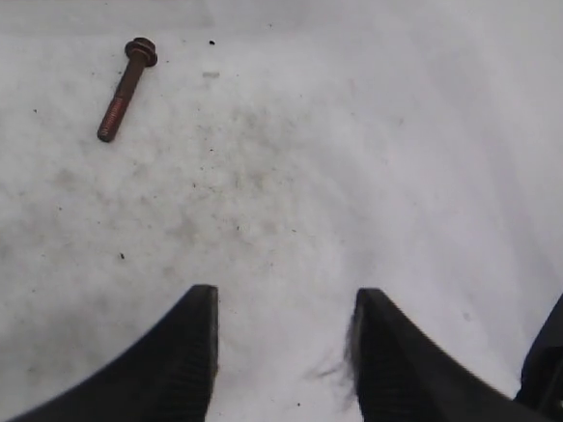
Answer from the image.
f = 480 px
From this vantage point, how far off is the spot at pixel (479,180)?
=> It's roughly 51.4 centimeters from the lens.
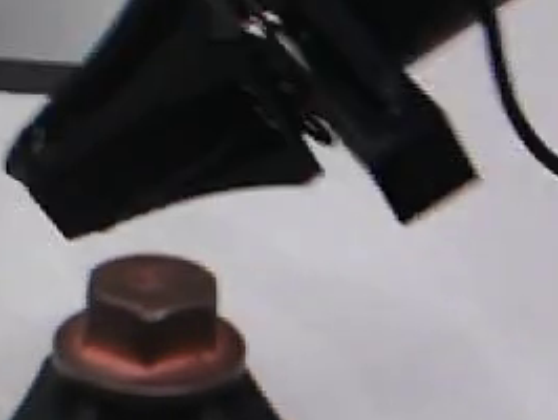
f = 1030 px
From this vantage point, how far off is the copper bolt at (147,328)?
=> It's roughly 9.8 centimeters from the lens.
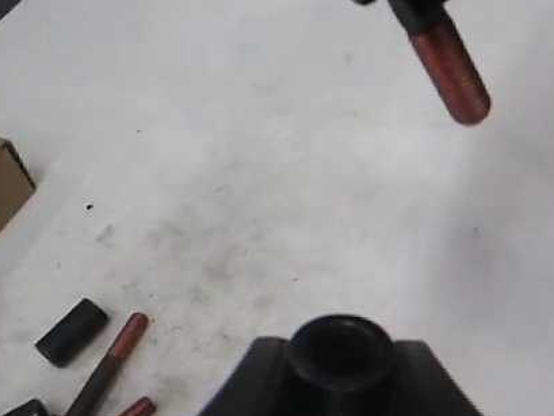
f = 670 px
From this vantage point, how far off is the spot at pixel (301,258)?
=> It's roughly 36.8 centimeters from the lens.
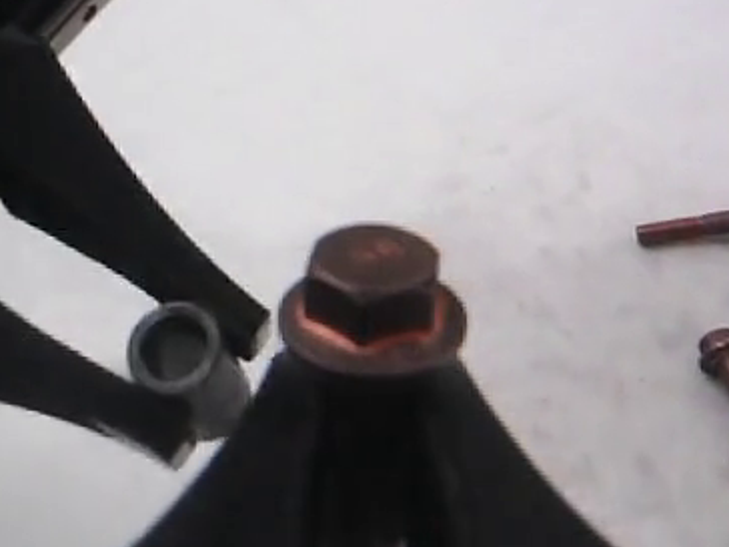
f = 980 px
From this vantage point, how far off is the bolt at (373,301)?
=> It's roughly 10.0 centimeters from the lens.
